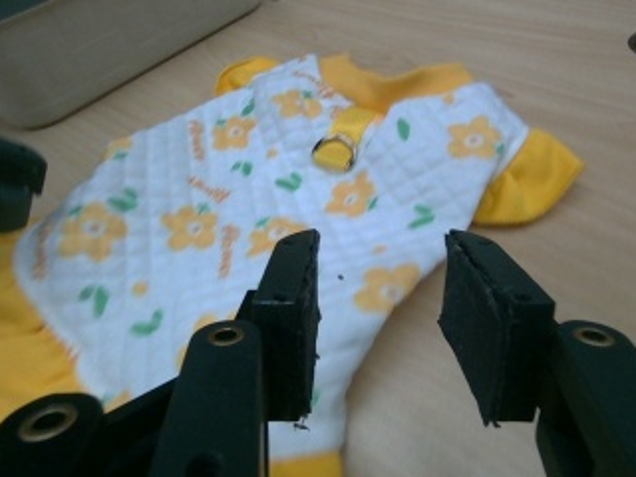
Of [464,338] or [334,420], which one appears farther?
[334,420]

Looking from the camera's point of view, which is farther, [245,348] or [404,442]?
[404,442]

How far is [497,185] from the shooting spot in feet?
0.66

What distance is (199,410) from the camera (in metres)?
0.06

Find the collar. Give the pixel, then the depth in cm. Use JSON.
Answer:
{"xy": [378, 90], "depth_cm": 24.8}

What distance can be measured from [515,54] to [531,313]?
0.29m

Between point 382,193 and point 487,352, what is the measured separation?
147mm

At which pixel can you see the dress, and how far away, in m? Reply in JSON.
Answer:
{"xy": [273, 197], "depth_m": 0.230}

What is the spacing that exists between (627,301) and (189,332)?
18.0cm

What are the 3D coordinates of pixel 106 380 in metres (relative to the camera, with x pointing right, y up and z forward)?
(-0.085, -0.057, 0.180)

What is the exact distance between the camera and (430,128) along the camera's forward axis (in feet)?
0.70

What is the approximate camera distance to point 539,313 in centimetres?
6.8

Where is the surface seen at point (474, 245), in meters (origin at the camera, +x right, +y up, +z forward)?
(0.034, -0.002, 0.092)

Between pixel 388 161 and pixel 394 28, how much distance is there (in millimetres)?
184

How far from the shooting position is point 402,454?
0.491 feet

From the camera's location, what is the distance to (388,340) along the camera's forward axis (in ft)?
0.58

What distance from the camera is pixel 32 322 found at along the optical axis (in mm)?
207

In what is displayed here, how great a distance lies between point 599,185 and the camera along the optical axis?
20.9cm

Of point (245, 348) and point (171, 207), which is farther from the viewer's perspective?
point (171, 207)
